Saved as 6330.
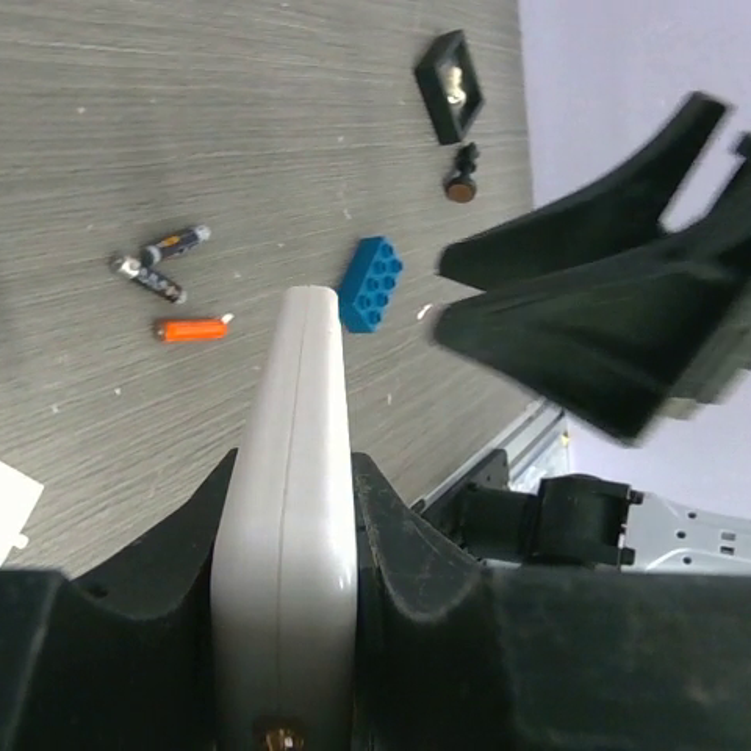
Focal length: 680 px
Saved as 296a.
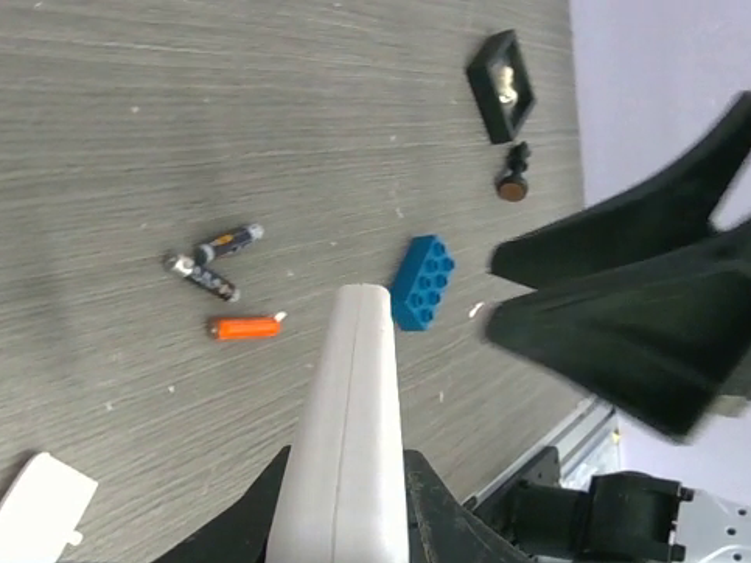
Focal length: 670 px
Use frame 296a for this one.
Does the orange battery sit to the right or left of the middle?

Left

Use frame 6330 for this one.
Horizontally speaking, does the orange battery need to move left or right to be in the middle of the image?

Right

